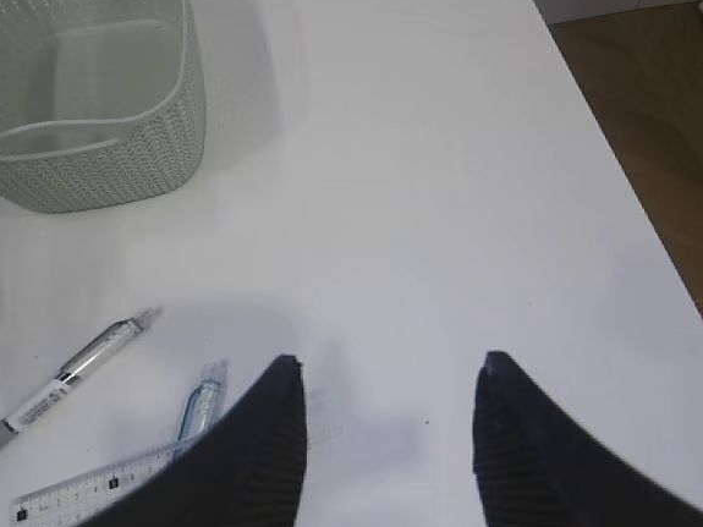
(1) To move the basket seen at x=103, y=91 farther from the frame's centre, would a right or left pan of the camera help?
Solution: Right.
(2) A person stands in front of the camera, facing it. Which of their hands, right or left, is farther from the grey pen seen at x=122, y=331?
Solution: Left.
